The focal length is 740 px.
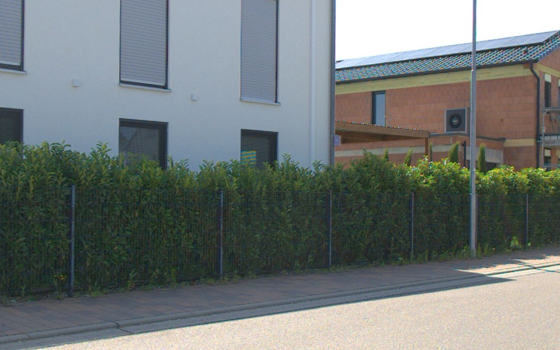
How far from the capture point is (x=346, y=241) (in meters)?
13.3

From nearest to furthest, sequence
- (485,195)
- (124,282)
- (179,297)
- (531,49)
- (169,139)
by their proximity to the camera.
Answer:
(179,297)
(124,282)
(169,139)
(485,195)
(531,49)

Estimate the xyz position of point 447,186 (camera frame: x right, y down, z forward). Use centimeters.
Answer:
(353, 23, 1602)

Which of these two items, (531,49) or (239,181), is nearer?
(239,181)

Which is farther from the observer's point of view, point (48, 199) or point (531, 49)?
point (531, 49)

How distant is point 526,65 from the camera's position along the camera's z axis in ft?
94.6

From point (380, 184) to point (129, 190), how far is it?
5.61 metres

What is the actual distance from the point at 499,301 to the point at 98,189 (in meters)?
5.55

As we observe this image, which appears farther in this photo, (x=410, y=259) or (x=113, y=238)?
(x=410, y=259)

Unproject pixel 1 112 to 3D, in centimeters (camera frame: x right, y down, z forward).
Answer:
(-445, -96, 1165)

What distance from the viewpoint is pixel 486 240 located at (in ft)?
55.6

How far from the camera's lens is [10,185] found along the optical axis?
347 inches

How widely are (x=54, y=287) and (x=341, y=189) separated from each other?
18.7 ft

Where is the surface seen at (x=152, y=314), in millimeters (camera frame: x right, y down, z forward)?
(-1432, 1500, 8251)

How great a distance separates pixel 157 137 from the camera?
1377cm

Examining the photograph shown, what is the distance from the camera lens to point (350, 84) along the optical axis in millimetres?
33552

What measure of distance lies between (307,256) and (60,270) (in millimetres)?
4734

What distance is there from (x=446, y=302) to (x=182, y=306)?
3549mm

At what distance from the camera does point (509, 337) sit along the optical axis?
782 centimetres

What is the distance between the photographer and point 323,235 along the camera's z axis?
12.9m

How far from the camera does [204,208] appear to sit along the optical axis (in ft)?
36.1

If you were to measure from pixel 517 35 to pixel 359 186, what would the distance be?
22.8 m

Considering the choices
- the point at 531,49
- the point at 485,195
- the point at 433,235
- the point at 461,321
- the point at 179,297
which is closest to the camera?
the point at 461,321
